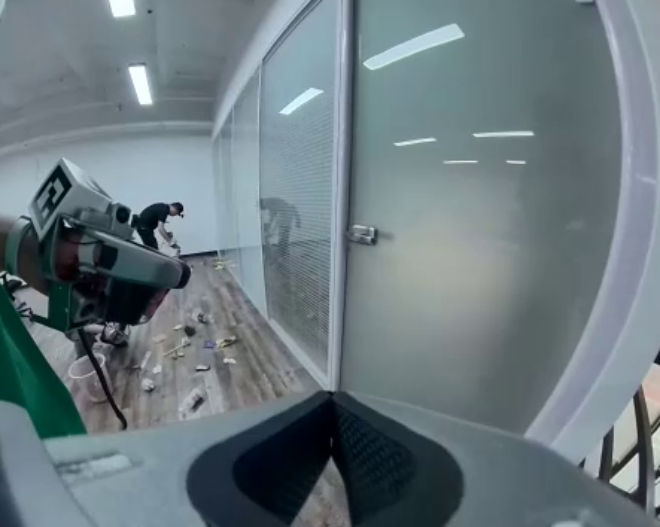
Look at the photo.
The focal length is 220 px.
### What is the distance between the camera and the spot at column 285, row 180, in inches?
54.8 in

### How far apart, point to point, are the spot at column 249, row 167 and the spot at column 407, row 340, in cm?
197.9 cm

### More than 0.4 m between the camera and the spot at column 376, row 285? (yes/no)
Yes

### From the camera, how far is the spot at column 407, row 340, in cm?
78.8 cm

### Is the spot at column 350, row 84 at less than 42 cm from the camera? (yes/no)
No

